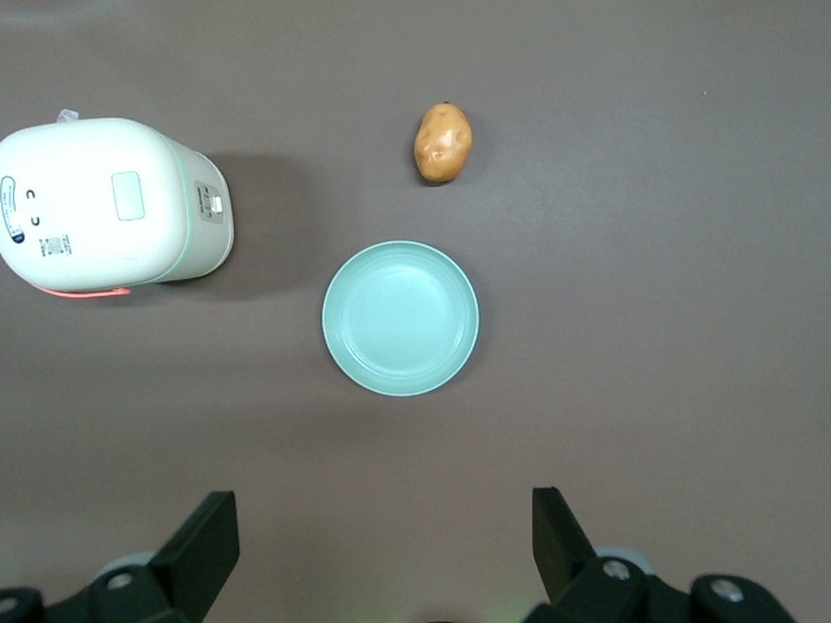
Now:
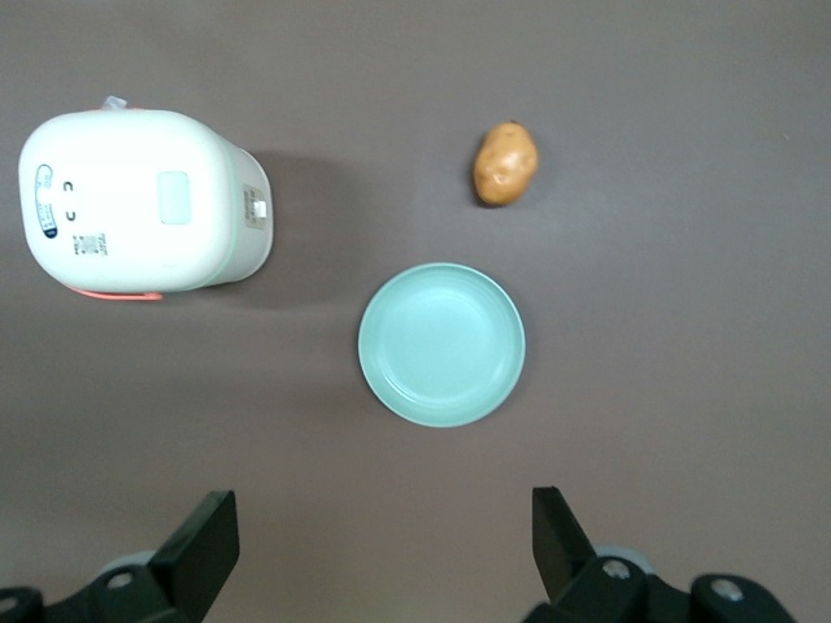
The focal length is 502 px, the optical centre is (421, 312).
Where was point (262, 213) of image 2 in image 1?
[218, 208]
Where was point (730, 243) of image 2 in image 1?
[664, 198]
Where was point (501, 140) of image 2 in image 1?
[435, 120]
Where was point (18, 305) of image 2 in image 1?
[3, 318]
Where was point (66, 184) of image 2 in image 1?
[29, 193]
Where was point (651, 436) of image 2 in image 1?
[609, 389]
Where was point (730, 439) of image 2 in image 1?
[685, 385]
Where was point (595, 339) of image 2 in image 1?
[546, 301]
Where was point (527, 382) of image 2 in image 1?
[486, 347]
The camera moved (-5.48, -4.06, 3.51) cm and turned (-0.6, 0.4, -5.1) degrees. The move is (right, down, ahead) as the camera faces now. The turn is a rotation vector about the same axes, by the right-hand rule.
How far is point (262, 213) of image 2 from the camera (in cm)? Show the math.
Same point in image 1: (218, 208)
Lens distortion: small
Without the rotation = (218, 208) rotated by (0.6, -0.4, 5.1) degrees = (224, 184)
Parallax in x = 224 - 262 = -38 px
Pixels from centre = 224 - 421 = -197 px
Depth = (focal length * move right - pixels from centre * move ahead) / parallax = (502 * (-5.48) - (-197) * 3.51) / (-38) = (-2750.96 - (-691.47)) / (-38) = -2059.49 / (-38) = 54.2 cm
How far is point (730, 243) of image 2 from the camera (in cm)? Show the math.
Same point in image 1: (664, 198)
Lens distortion: small
Without the rotation = (664, 198) rotated by (0.6, -0.4, 5.1) degrees = (670, 215)
Parallax in x = 670 - 730 = -60 px
Pixels from centre = 670 - 421 = 249 px
Depth = (focal length * move right - pixels from centre * move ahead) / parallax = (502 * (-5.48) - 249 * 3.51) / (-60) = (-2750.96 - 873.99) / (-60) = -3624.95 / (-60) = 60.4 cm
